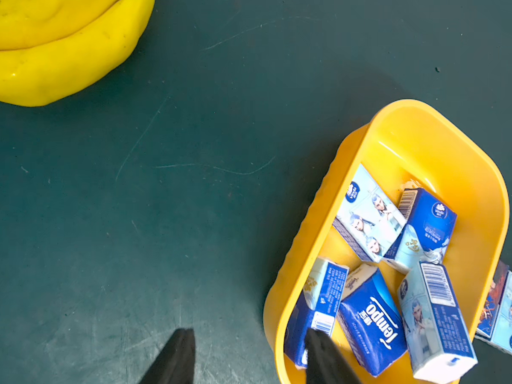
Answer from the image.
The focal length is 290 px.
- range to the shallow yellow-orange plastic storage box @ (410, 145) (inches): 11.3
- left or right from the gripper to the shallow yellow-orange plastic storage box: right
